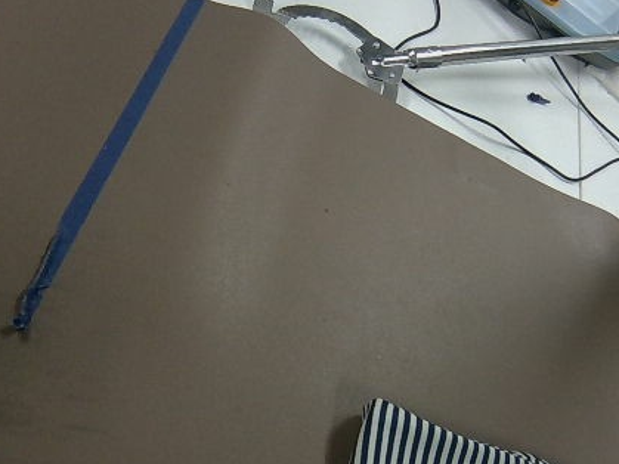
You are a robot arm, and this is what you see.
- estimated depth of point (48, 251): 31.9 cm
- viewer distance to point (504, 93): 73.5 cm
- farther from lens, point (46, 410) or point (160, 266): Point (160, 266)
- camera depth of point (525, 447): 37.9 cm
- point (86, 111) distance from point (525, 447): 30.2 cm
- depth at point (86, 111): 36.8 cm
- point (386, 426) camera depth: 33.7 cm
